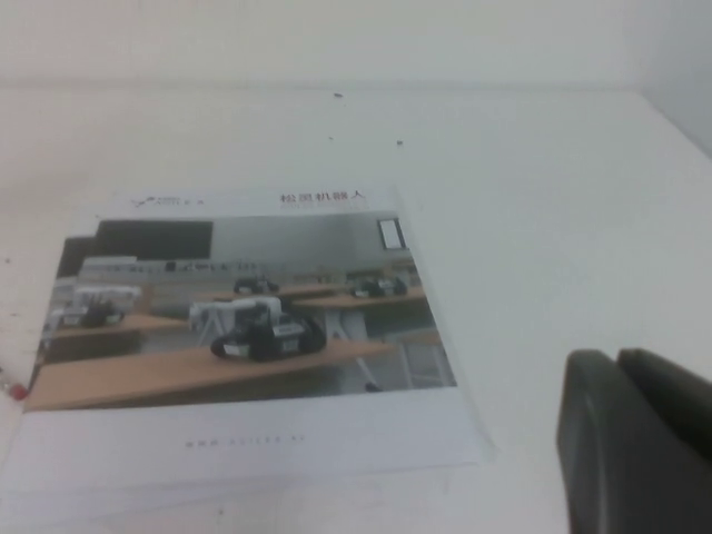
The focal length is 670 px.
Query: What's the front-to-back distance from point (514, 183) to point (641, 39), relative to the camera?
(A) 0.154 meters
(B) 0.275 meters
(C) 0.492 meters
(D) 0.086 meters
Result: (A) 0.154 meters
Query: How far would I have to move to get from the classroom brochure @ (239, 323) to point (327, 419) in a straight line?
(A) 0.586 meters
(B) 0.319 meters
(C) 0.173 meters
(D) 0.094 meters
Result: (D) 0.094 meters
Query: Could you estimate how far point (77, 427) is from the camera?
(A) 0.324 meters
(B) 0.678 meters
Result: (A) 0.324 meters
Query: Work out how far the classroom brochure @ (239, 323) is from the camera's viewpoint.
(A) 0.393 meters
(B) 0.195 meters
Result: (A) 0.393 meters
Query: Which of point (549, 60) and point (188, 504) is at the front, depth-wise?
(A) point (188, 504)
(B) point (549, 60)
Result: (A) point (188, 504)
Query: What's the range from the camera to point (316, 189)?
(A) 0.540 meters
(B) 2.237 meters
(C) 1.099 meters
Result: (A) 0.540 meters
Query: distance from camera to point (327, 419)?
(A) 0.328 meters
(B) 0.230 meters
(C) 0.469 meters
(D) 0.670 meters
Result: (A) 0.328 meters
